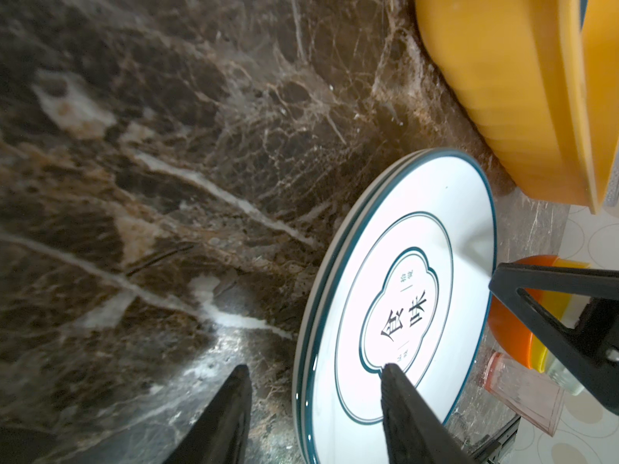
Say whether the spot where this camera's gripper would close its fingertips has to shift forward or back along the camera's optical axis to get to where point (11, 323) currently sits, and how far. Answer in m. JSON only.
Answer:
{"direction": "back", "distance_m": 0.023}

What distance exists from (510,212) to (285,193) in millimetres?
331

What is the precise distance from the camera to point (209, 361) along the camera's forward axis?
106 mm

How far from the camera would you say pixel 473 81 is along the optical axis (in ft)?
0.497

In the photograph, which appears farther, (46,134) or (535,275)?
(535,275)

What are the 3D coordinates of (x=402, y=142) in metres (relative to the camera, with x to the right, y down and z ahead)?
(0.059, -0.052, 0.162)

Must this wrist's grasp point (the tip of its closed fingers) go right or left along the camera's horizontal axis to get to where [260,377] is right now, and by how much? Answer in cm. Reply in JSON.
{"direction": "left", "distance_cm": 2.4}

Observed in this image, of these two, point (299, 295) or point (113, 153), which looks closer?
point (113, 153)

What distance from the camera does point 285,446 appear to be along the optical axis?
14.1 cm

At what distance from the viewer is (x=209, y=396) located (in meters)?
0.109

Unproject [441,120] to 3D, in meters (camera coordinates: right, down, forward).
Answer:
(0.095, -0.075, 0.185)

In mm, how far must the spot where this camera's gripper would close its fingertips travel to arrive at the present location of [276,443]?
71

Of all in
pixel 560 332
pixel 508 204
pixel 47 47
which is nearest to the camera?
pixel 47 47

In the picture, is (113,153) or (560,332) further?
(560,332)

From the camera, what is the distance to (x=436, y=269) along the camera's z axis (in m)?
0.189

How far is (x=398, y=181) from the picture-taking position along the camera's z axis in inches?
4.59

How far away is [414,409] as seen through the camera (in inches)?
2.76

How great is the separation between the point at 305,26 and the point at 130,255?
107 millimetres

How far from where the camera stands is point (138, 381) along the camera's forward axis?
9.2 cm

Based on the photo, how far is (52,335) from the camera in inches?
3.00

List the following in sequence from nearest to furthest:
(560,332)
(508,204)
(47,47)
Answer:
(47,47) < (560,332) < (508,204)

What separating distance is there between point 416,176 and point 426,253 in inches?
2.50

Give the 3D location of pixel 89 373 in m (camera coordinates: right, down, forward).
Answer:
(-0.069, 0.042, 0.083)

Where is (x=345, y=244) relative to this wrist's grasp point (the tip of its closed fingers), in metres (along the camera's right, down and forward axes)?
(0.013, -0.047, 0.006)

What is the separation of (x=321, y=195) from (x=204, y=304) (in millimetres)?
69

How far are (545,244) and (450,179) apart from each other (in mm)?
484
